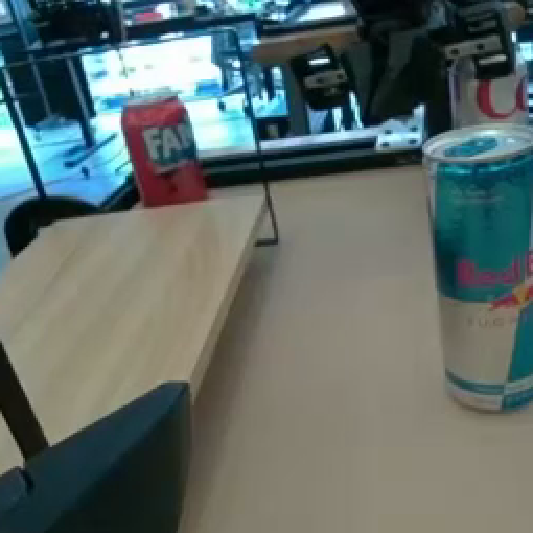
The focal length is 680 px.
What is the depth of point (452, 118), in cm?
55.8
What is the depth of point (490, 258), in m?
0.310
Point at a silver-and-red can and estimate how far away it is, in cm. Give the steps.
Location: (155, 120)
Edges: (131, 156), (196, 142)
Span in the image = sqrt((196 - 131)^2 + (156 - 142)^2) = 66 px
Real span ≈ 6.1 cm
Distance from the camera = focal length * real span / span in the image = 680 * 6.1 / 66 = 62.8 cm
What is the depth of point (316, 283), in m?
0.528
